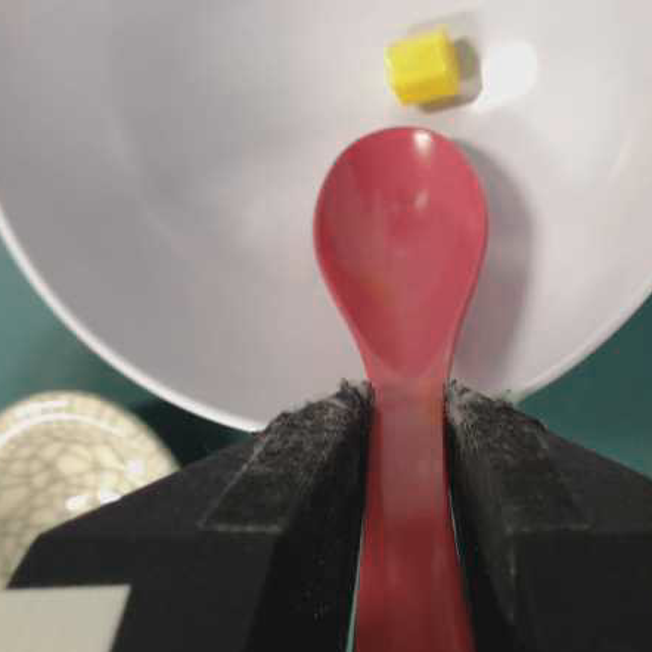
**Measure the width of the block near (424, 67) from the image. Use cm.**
1.7 cm

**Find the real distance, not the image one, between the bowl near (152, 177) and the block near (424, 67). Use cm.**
6.7 cm

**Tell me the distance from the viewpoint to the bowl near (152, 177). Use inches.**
8.6 in

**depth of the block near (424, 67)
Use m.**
0.222 m

